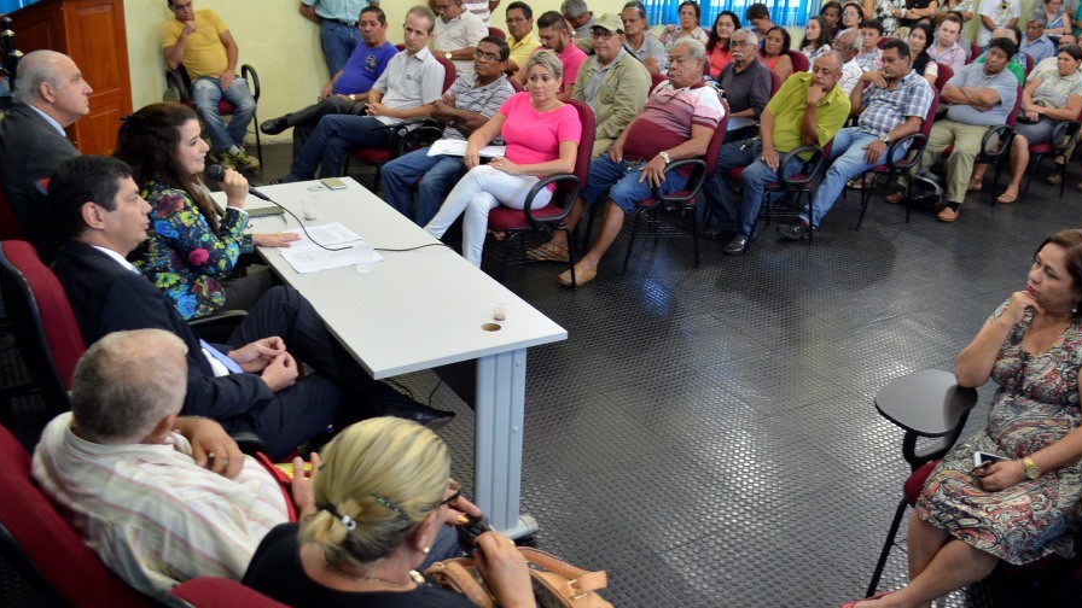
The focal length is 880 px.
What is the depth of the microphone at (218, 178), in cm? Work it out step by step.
Edge pixels: (205, 178), (270, 198)
True span parallel to the image plane ≈ 24.2 cm
Span in the image = √((270 − 205)² + (198 − 178)²) = 68 px
Depth = focal length × true span / span in the image = 880 × 24.2 / 68 = 313.2 cm
